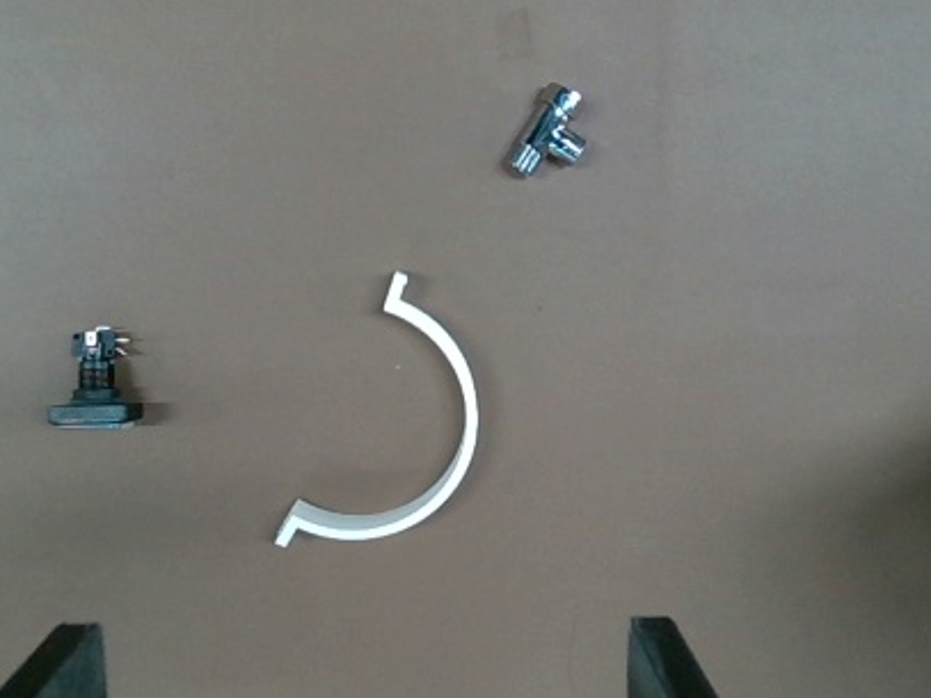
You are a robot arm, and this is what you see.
What planar nudge makes the fingers point straight at the metal fitting near column 550, row 140 in centimetres? Format: JSON Positive means left and up.
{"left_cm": -8.6, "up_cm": 13.0}
The metal fitting near column 550, row 140 is how far from the camera in centimetres? Format: JSON
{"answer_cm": 55.4}
